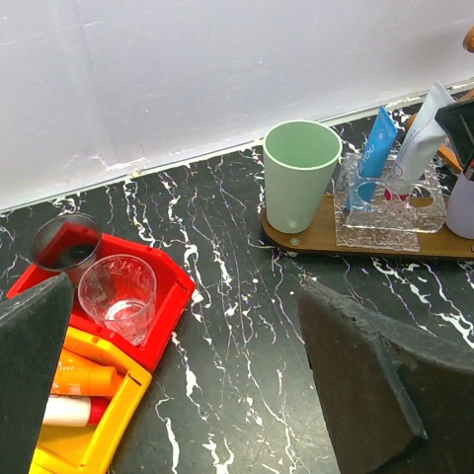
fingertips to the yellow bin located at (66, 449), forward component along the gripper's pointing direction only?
Approx. 0.7 cm.
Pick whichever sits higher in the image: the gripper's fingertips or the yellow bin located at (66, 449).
In the image, the gripper's fingertips appear higher than the yellow bin located at (66, 449).
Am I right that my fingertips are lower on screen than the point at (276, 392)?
No.
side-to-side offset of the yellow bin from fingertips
Roughly 12.3 cm to the left for the yellow bin.
